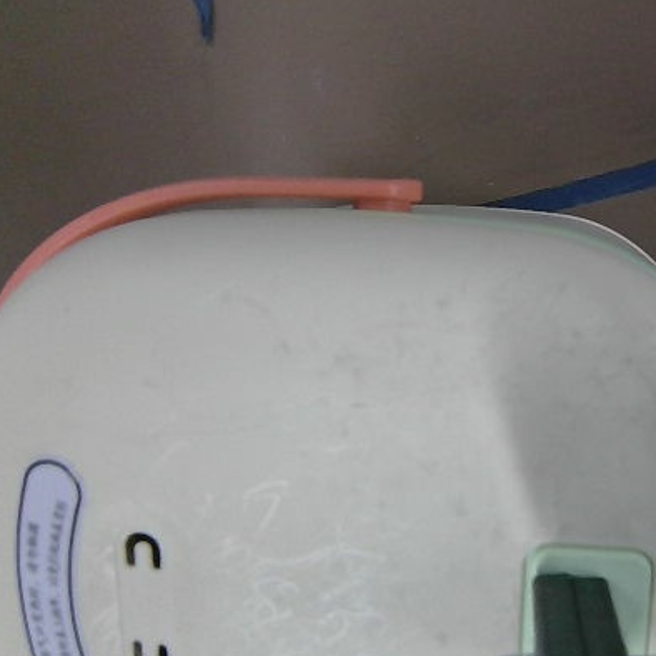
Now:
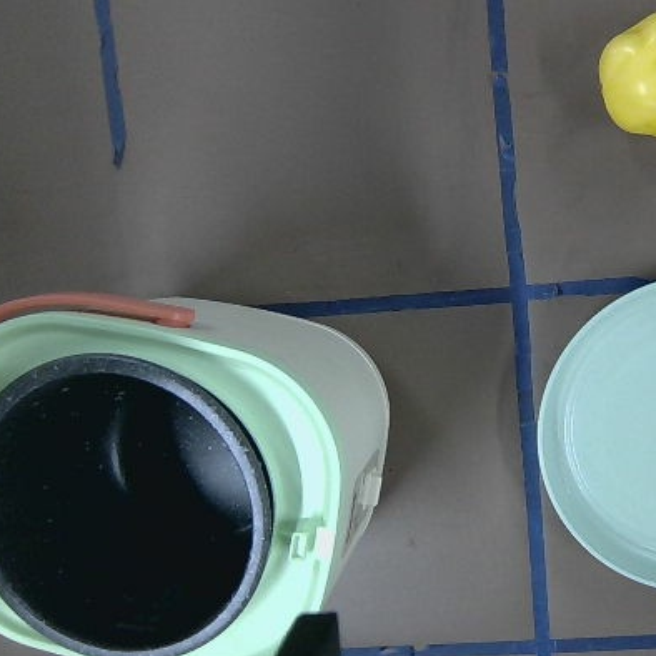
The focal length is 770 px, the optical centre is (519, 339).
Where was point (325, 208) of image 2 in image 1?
[531, 41]
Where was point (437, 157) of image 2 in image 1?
out of view
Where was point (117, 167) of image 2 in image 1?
[207, 38]
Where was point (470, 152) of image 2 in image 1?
out of view
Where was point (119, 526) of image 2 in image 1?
hidden
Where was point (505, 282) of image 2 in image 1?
out of view
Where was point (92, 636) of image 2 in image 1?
out of view
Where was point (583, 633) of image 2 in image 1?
out of view
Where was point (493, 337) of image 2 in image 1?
out of view
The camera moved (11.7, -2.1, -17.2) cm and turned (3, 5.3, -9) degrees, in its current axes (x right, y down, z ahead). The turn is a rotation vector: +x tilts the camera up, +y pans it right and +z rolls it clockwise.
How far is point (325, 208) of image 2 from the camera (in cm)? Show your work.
In image 1: (531, 41)
Lens distortion: small
Without the rotation = (531, 41) rotated by (-3, -5.3, 9) degrees = (503, 86)
Parallax in x = 503 - 325 = 178 px
Pixels from centre = 503 - 519 = -16 px
Depth = (focal length · move right - pixels from centre · move ahead) / parallax = (770 · 11.7 - (-16) · (-17.2)) / 178 = (9009 - 275.2) / 178 = 8733.8 / 178 = 49.1 cm
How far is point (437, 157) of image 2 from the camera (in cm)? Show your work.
In image 1: out of view, so can't triangulate
Depth ≈ 48.2 cm
